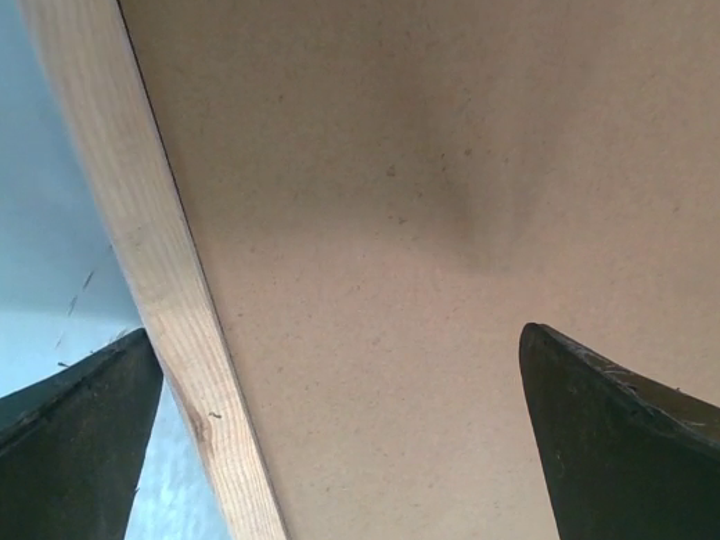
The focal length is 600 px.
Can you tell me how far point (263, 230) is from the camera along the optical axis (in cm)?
14.2

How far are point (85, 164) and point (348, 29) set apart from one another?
0.061m

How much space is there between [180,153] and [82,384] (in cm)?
5.4

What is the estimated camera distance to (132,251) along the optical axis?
129 mm

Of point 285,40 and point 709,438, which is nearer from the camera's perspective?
point 709,438

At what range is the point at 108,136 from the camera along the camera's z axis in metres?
0.118

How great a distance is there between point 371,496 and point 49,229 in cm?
12.8

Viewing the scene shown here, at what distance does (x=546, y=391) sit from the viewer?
13.0cm

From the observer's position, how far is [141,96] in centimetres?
11.8

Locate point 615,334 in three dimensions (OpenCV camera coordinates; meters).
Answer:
(0.081, 0.020, 0.188)

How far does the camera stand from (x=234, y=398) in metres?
0.156

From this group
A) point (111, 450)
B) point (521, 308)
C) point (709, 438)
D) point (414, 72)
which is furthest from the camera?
point (521, 308)

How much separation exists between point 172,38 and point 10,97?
0.037m

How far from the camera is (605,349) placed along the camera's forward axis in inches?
7.53

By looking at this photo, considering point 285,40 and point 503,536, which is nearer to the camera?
point 285,40

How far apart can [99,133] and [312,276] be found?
0.060m

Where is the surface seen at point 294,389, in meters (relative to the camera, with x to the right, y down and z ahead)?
(-0.018, 0.033, 0.166)

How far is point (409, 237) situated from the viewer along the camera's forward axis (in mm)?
154

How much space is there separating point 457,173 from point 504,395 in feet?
0.257

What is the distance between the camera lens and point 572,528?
0.115m

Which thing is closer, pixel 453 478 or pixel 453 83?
pixel 453 83

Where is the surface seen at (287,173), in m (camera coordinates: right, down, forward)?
(-0.017, -0.022, 0.137)

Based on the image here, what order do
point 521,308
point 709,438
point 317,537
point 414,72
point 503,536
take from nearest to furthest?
point 709,438, point 414,72, point 521,308, point 317,537, point 503,536
